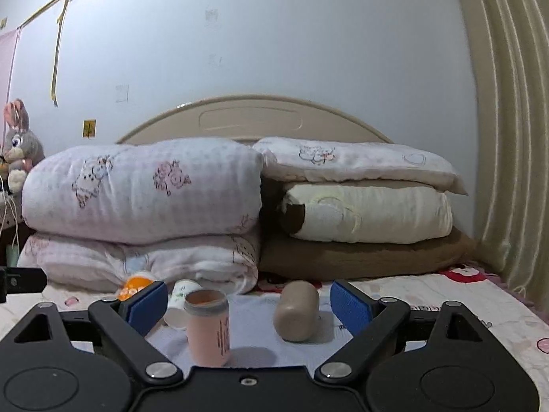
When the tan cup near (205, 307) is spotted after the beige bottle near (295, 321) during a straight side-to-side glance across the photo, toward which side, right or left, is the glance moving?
left
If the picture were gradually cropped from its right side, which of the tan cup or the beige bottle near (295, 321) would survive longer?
the tan cup
